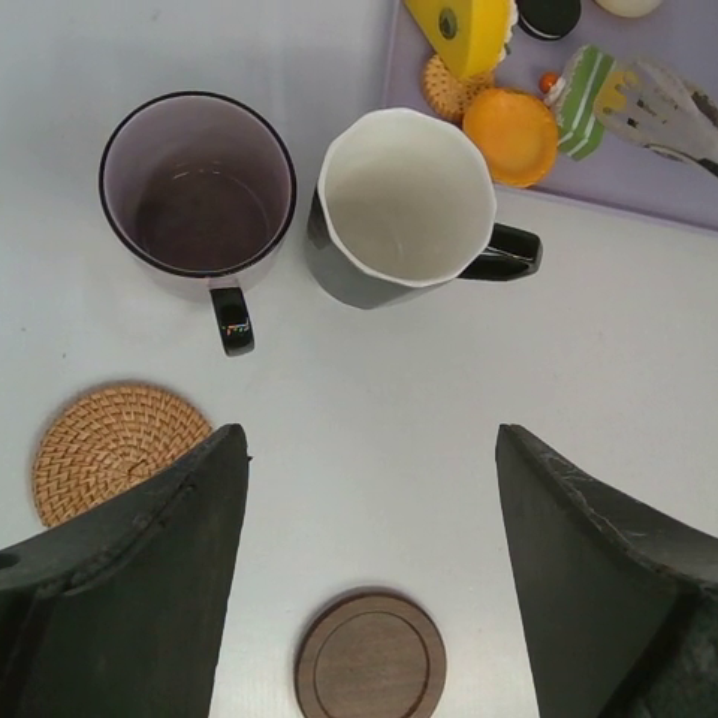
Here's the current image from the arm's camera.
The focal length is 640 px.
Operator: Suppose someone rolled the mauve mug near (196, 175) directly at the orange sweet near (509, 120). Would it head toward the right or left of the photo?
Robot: Right
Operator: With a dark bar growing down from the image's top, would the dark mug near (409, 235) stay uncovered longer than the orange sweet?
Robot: Yes
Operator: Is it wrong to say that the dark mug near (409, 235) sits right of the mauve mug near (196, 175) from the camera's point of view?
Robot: No
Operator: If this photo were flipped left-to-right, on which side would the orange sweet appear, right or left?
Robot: Left
